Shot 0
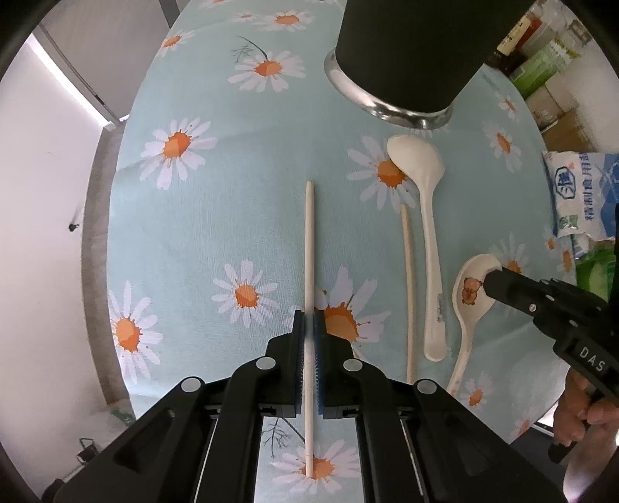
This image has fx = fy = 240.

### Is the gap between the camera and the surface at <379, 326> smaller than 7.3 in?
Yes

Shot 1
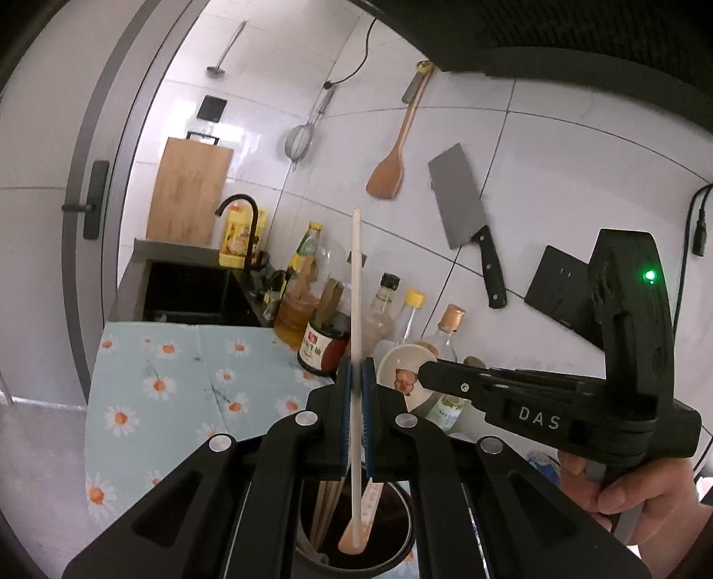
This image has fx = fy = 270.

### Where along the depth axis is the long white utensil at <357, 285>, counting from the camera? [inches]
5.7 in

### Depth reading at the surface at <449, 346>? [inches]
15.5 in

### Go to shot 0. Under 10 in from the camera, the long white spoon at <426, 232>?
Yes

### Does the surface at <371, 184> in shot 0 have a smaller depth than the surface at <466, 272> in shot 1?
Yes

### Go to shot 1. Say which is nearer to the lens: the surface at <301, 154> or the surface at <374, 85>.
The surface at <374, 85>

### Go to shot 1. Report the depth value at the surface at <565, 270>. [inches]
11.6 in

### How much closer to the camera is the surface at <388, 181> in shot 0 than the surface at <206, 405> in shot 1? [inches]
8.5 in

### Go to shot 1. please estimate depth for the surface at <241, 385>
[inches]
17.3 in

